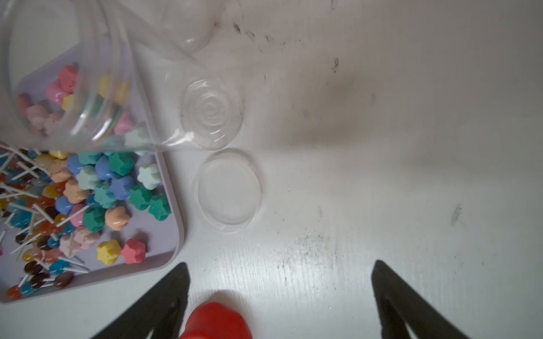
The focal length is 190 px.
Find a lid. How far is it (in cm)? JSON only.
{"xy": [227, 188], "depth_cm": 18.3}
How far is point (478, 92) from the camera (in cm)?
13.9
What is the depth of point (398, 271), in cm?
15.7
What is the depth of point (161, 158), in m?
0.19
